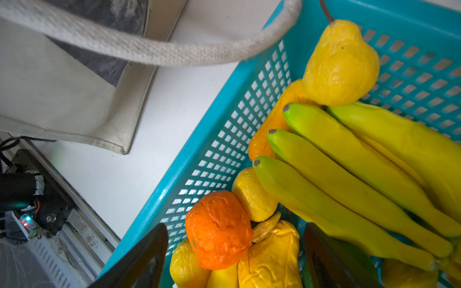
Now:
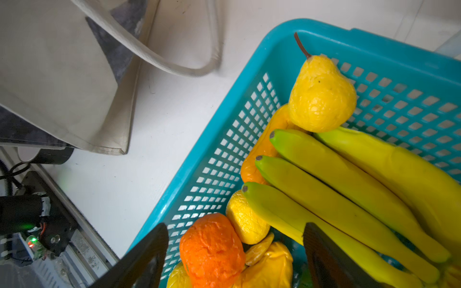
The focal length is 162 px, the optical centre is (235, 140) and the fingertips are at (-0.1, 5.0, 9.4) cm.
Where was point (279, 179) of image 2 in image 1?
[291, 154]
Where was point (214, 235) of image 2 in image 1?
[223, 211]
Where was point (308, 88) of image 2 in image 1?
[329, 56]
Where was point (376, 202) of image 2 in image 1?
[387, 181]
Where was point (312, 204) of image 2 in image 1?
[322, 181]
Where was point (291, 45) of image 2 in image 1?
[312, 7]
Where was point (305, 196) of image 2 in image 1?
[316, 173]
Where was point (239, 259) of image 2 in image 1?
[247, 234]
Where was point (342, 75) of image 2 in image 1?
[366, 43]
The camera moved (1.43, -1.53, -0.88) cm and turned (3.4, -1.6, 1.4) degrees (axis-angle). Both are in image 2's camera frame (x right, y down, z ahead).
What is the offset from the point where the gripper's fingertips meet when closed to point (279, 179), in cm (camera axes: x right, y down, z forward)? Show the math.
In image 1: (291, 154)
Lens distortion: small
Without the rotation = (291, 154) rotated by (-3.4, 1.6, -1.4) degrees = (297, 162)
Disparity in x = 297 − 279 = 18 px
Pixels from centre = 297 − 235 = 62 px
Depth = (focal length × move right − pixels from centre × move ahead) / disparity = (162 × 1.43 − 62 × (-0.88)) / 18 = (231.66 − (-54.56)) / 18 = 286.22 / 18 = 15.9 cm
Right of the camera = (x − centre x) × depth / focal length = (279 − 235) × 15.9 / 162 = 4.3 cm
Down from the camera = (y − centre y) × depth / focal length = (179 − 140) × 15.9 / 162 = 3.8 cm
Offset = (right, down, depth) − fingertips = (4.3, 3.8, 15.9) − (-0.1, 5.0, 9.4) = (4.4, -1.2, 6.5) cm
If I closed now, would that point be between the fingertips? no
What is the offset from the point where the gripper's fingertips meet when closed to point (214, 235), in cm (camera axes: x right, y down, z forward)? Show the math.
In image 1: (223, 211)
Lens distortion: small
Without the rotation = (223, 211) rotated by (-3.4, 1.6, -1.4) degrees = (229, 223)
Disparity in x = 229 − 214 = 15 px
Pixels from centre = 229 − 235 = -6 px
Depth = (focal length × move right − pixels from centre × move ahead) / disparity = (162 × 1.43 − (-6) × (-0.88)) / 15 = (231.66 − 5.28) / 15 = 226.38 / 15 = 15.1 cm
Right of the camera ≈ -2.0 cm
Down from the camera ≈ 8.4 cm
Offset = (right, down, depth) − fingertips = (-2.0, 8.4, 15.1) − (-0.1, 5.0, 9.4) = (-1.9, 3.4, 5.7) cm
If I closed now, would that point be between the fingertips? no
